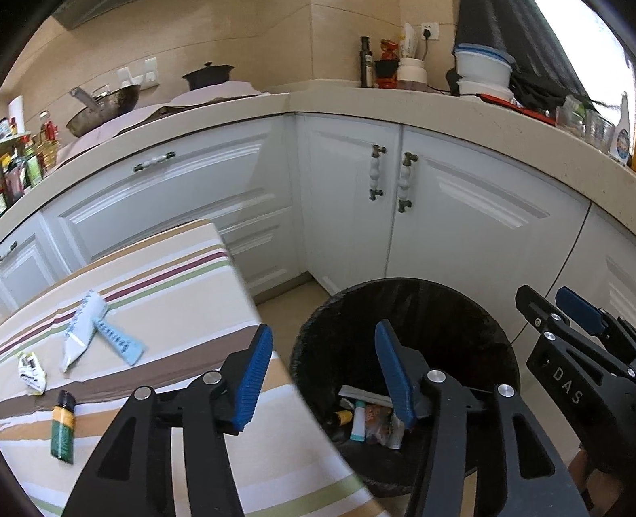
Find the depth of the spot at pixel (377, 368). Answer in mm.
360 millimetres

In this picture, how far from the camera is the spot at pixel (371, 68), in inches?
27.0 inches

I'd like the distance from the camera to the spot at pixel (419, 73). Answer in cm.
61.5 centimetres

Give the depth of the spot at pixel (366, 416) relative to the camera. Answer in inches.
13.0 inches

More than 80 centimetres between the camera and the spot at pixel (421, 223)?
no

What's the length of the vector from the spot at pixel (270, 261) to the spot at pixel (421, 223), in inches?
23.6 inches

